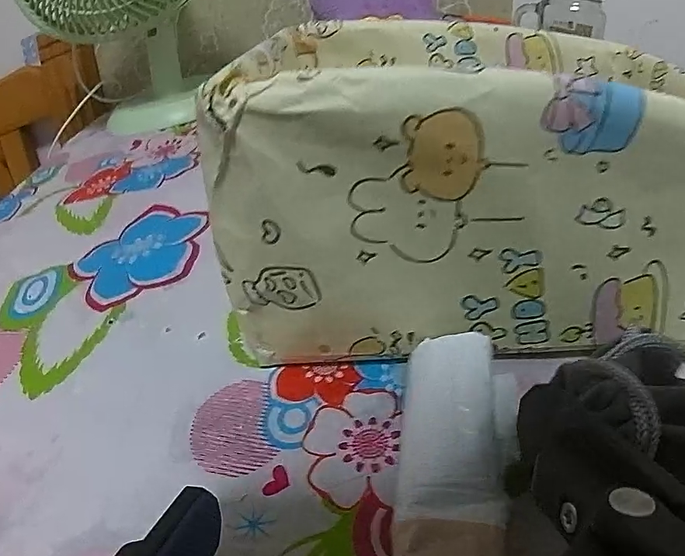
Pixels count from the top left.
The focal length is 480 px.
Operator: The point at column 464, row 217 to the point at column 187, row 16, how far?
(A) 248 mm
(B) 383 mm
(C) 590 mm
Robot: (C) 590 mm
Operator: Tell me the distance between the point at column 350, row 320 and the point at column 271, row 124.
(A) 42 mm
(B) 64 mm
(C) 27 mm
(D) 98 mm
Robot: (B) 64 mm
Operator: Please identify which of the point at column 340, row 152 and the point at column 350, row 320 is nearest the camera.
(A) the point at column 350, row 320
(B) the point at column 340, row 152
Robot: (B) the point at column 340, row 152
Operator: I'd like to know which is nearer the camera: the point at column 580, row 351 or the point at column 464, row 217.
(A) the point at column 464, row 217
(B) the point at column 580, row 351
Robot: (A) the point at column 464, row 217
